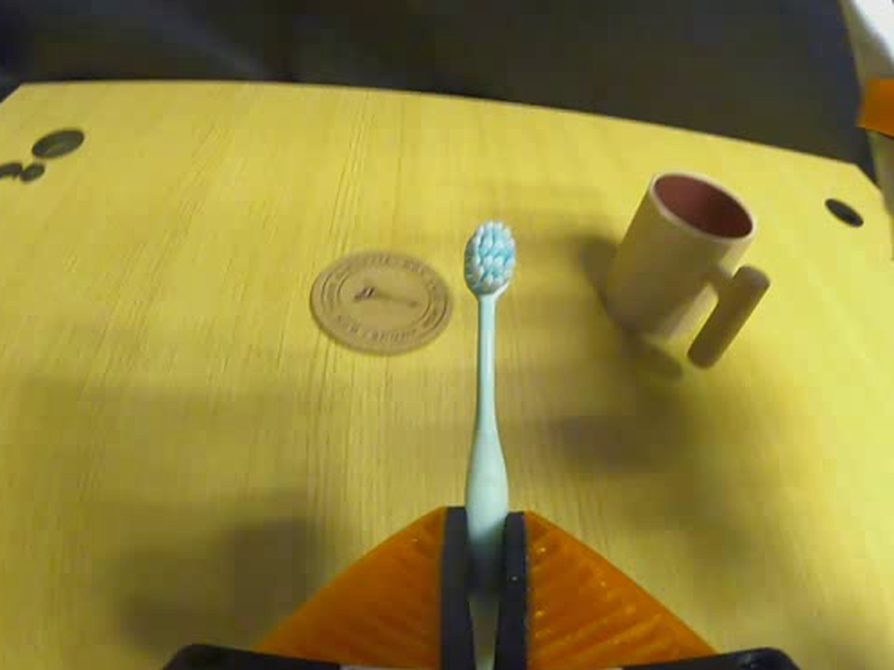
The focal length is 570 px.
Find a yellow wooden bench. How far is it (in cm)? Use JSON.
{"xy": [65, 418], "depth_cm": 23.2}
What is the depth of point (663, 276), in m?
0.330
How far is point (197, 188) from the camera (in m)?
0.394
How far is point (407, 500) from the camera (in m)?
0.250
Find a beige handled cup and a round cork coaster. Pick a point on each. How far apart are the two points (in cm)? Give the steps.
Beige handled cup: at (679, 264), depth ≈ 31.8 cm
Round cork coaster: at (380, 303), depth ≈ 34.4 cm
Gap across the image ≈ 17.8 cm
Depth gap = 34.4 − 31.8 = 2.6 cm
Distance = √(gap across the image² + depth gap²) = √(17.8² + 2.6²) = 18.0 cm
